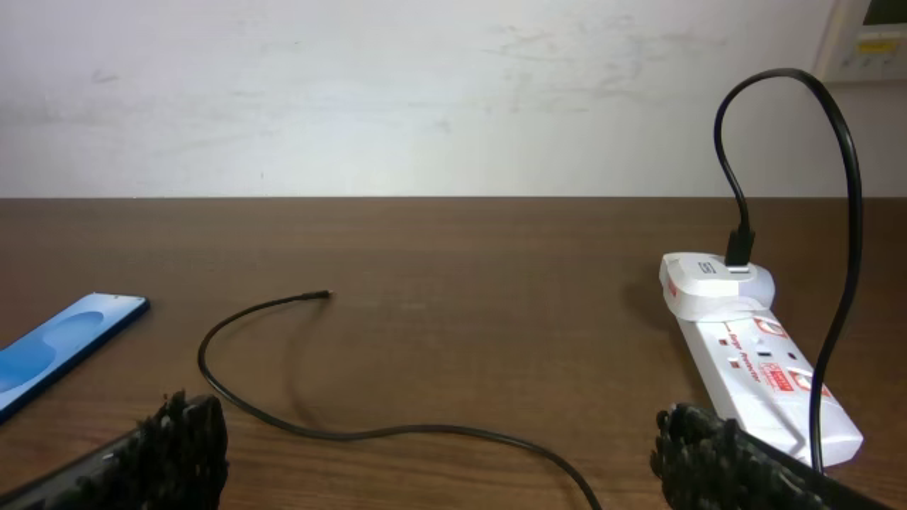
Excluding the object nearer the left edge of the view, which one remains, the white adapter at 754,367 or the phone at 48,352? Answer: the white adapter
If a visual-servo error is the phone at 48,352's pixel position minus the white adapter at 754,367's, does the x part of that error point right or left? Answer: left
